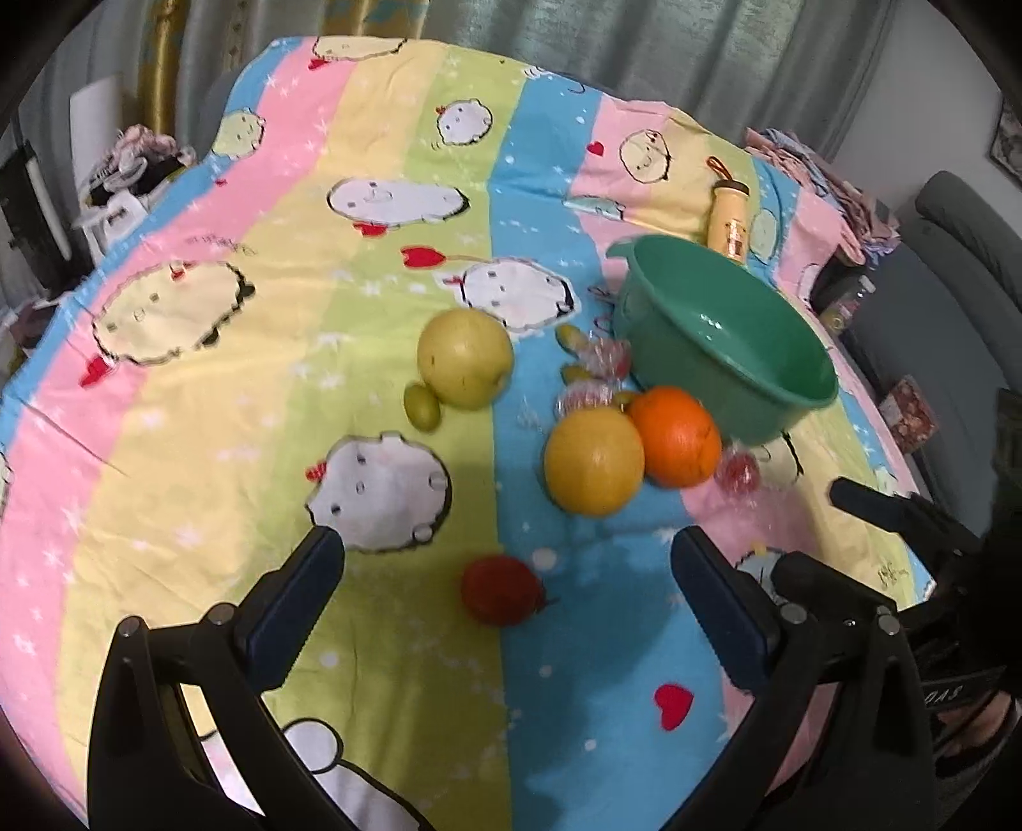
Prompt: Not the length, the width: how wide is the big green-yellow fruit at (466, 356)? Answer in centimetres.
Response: Around 5.4 cm.

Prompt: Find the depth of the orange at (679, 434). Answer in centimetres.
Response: Around 19.5 cm.

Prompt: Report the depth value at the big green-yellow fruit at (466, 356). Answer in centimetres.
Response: Around 20.4 cm.

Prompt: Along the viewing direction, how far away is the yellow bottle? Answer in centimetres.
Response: Around 49.1 cm.

